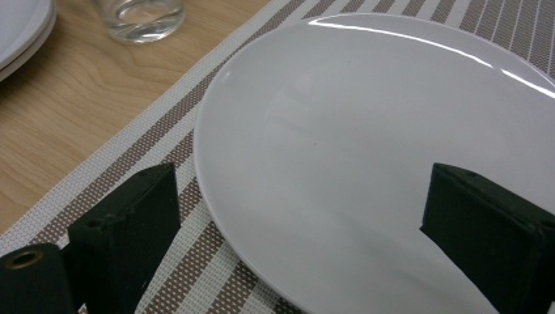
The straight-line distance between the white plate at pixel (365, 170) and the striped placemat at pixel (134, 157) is 12.6 centimeters.
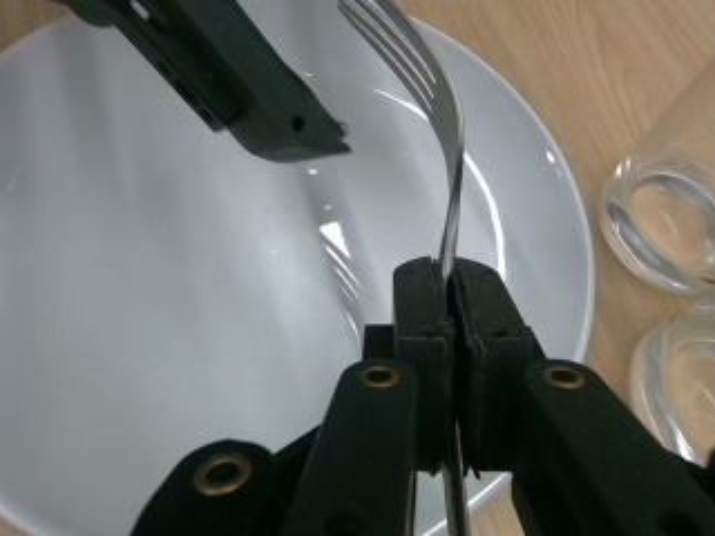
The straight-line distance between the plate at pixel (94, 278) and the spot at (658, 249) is 19.1 centimeters.
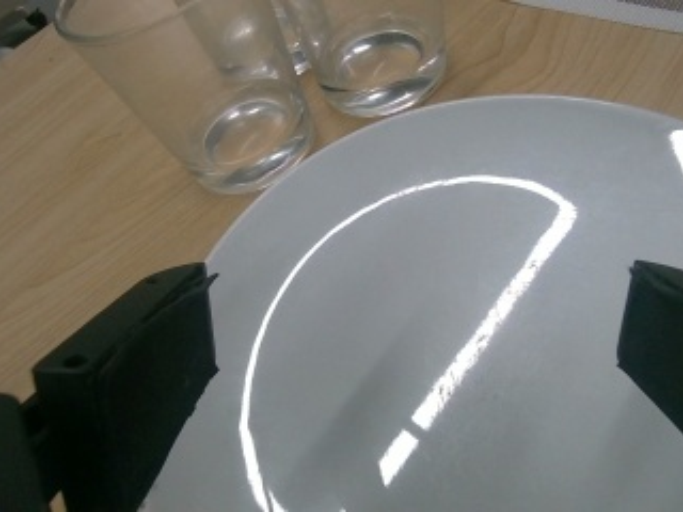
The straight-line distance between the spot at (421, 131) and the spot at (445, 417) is 10.3 centimeters.
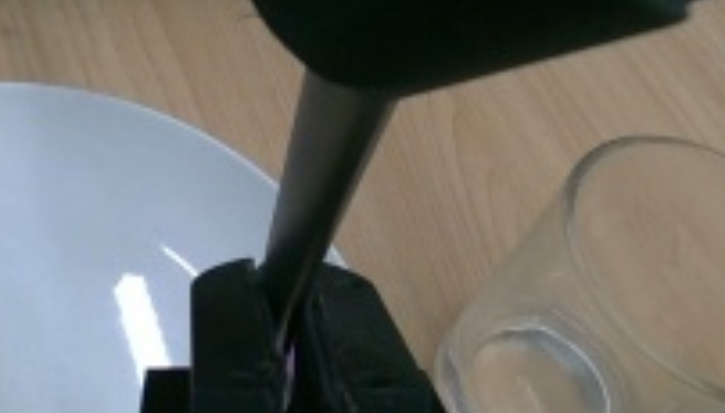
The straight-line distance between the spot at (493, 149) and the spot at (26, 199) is 18.0 centimeters.
